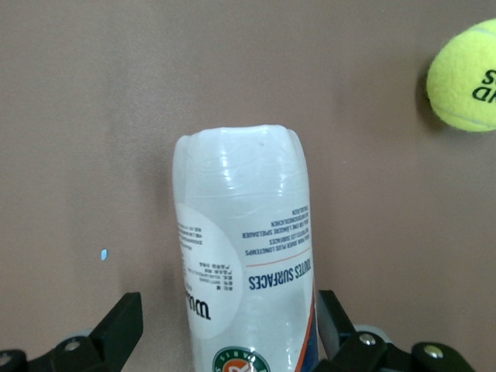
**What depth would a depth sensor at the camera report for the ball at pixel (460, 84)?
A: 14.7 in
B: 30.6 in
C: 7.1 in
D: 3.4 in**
C

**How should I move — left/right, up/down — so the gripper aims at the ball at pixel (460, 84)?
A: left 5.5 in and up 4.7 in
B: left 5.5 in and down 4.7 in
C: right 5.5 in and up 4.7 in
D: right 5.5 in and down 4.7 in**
C

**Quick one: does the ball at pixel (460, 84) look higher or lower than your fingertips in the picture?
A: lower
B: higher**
B

